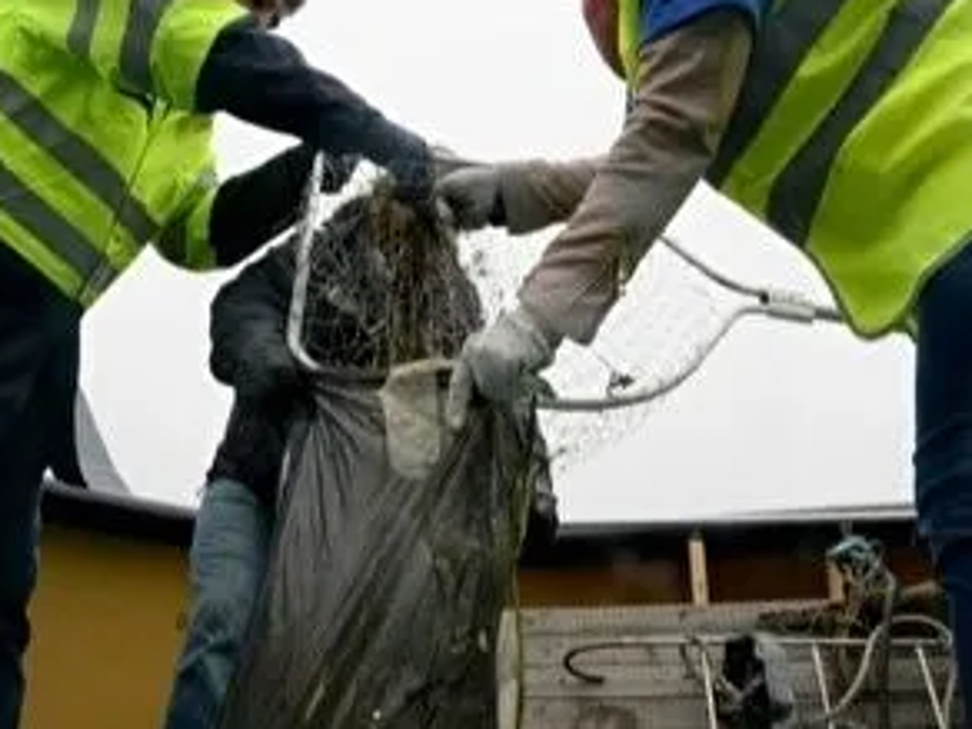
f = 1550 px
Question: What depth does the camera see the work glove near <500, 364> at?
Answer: 1.6 m.

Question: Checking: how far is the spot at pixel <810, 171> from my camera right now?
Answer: 1.6 m.

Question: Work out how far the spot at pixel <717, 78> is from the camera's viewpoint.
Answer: 1.5 m.

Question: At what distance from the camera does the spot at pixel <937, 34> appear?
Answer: 1.5 m.

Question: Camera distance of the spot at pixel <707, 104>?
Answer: 1.5 m.

